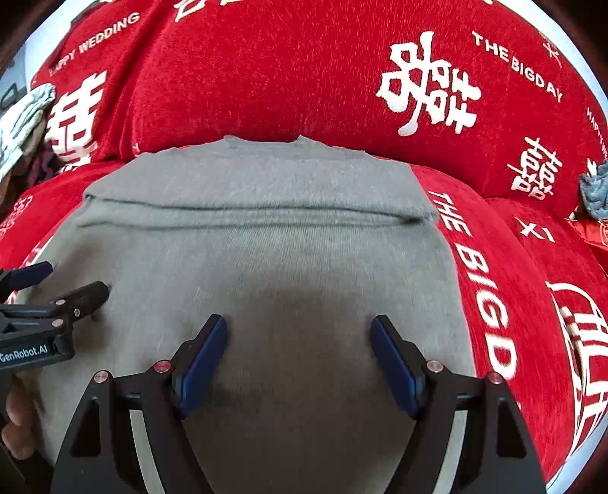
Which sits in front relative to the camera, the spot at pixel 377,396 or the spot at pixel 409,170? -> The spot at pixel 377,396
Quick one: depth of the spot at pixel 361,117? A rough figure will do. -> Approx. 0.31m
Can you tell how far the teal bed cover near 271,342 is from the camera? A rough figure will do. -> No teal bed cover in this image
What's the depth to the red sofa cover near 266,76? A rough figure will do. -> Approx. 0.28m
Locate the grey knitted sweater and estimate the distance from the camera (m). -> 266,250, 0.16m
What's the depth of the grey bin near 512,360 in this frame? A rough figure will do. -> Grey bin not found
